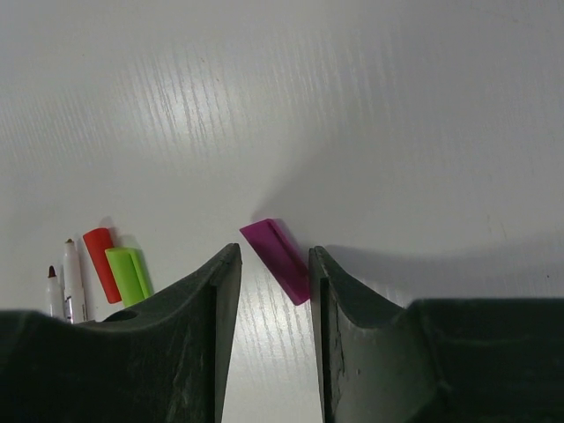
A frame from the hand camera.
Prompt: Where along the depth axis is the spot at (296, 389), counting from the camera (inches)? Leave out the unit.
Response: 6.7

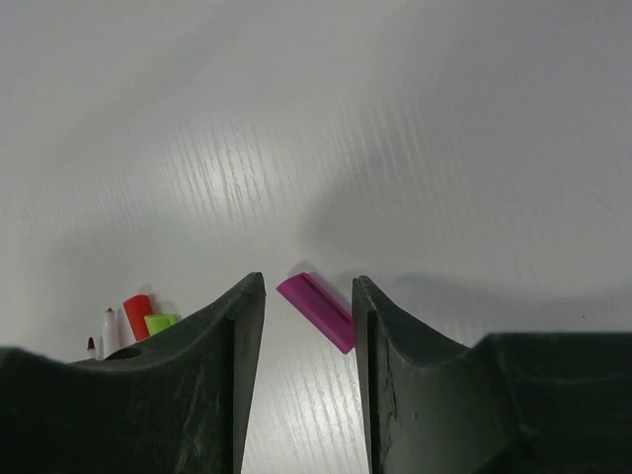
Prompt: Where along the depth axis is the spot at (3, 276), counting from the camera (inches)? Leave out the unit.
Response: 10.3

